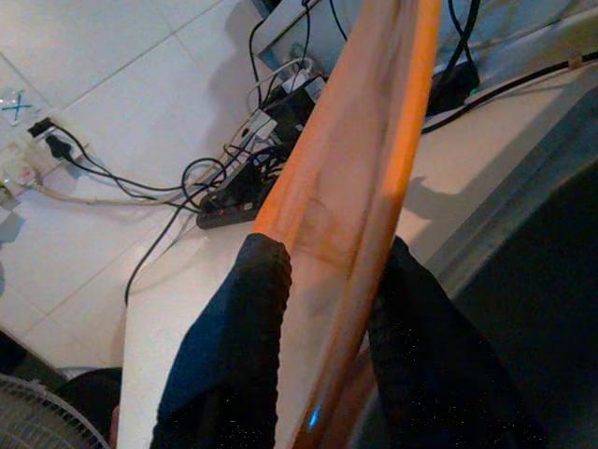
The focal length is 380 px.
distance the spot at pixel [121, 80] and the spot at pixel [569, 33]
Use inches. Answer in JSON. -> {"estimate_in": 28.3}
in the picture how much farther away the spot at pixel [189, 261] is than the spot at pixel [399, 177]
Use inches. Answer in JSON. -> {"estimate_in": 22.8}
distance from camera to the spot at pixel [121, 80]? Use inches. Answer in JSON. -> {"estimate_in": 28.5}
